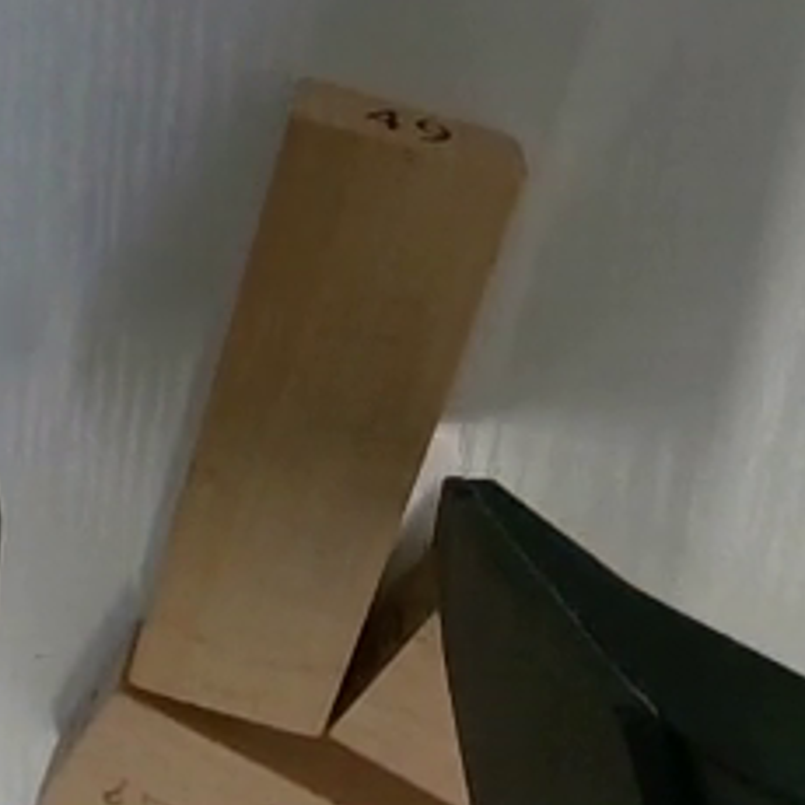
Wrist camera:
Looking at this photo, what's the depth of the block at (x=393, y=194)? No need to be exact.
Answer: Estimated at 5 inches.
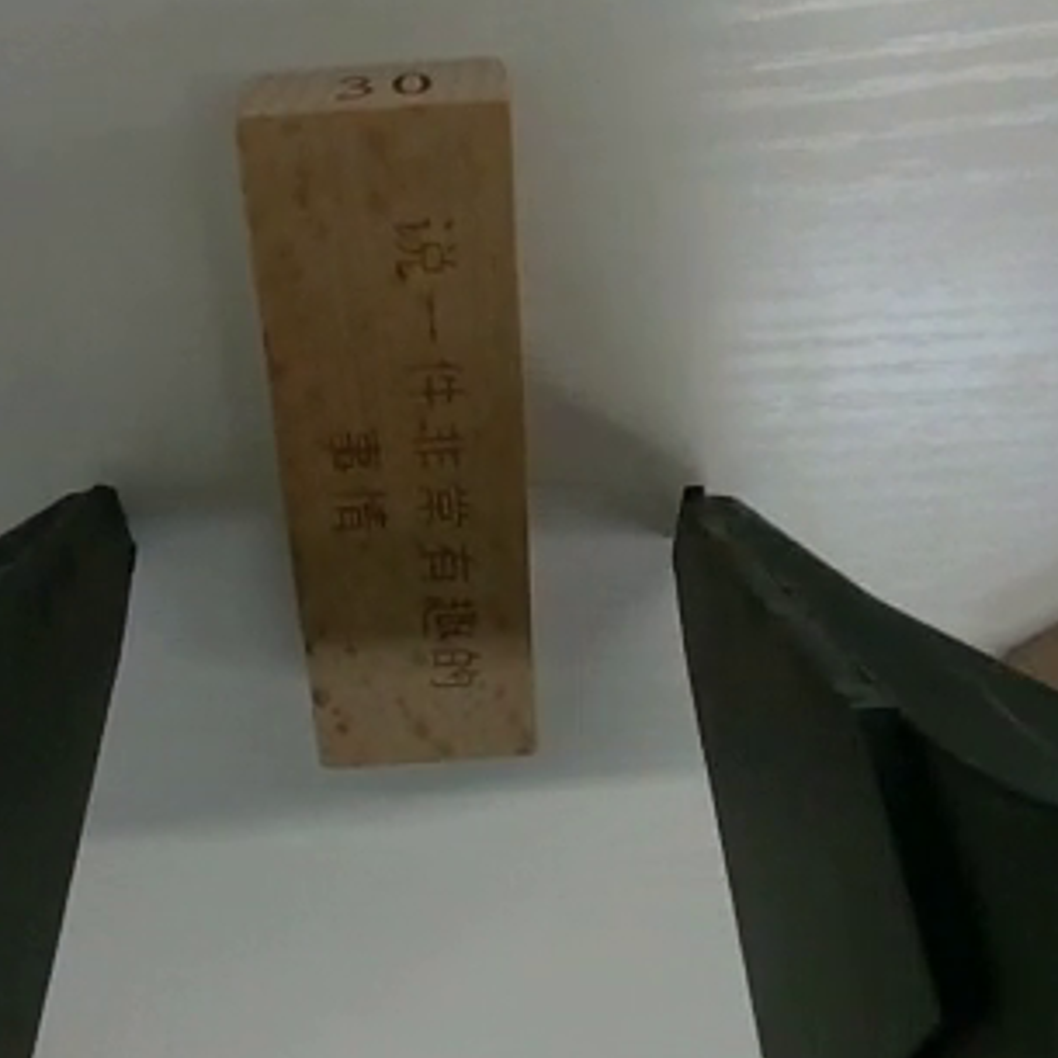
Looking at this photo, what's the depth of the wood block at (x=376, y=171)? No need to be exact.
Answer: Estimated at 5 inches.
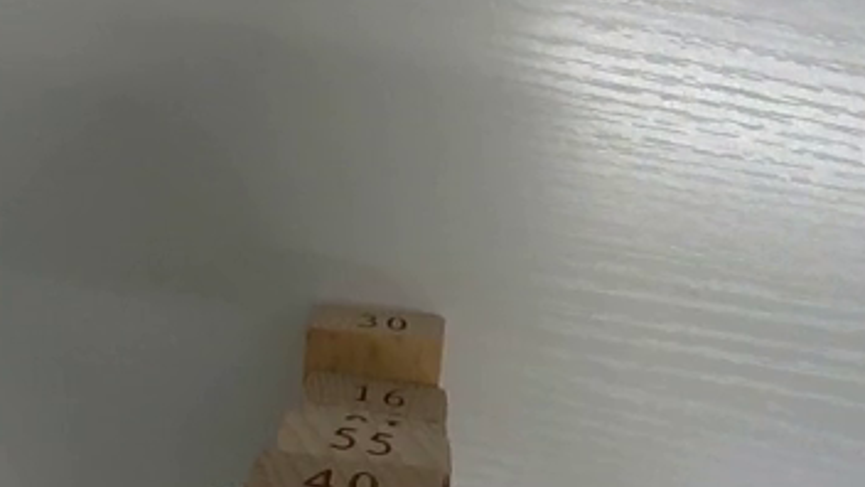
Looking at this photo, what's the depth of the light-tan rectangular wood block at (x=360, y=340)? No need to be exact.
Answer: Estimated at 7 inches.
